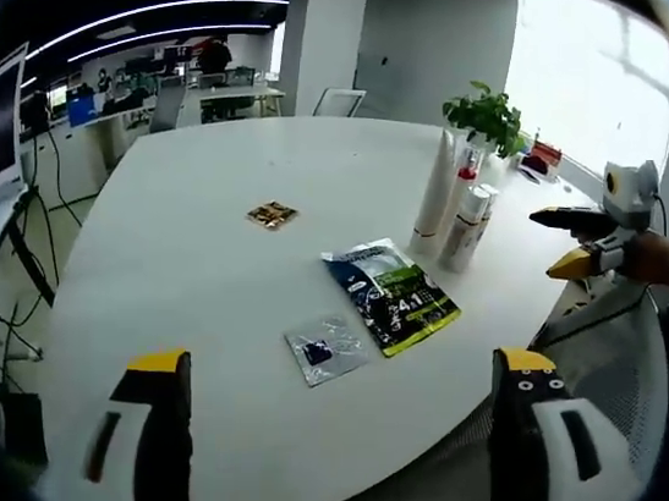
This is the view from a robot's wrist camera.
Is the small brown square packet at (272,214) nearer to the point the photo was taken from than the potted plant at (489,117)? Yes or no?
yes

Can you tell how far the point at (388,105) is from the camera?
It's about 2.98 m away.

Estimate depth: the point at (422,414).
Its depth is about 0.19 m.

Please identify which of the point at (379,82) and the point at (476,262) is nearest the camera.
The point at (476,262) is closer.

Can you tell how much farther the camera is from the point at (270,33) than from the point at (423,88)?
1.65 m behind.

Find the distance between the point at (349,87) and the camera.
It's about 2.69 m away.

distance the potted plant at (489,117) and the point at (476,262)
I get 0.79 m.

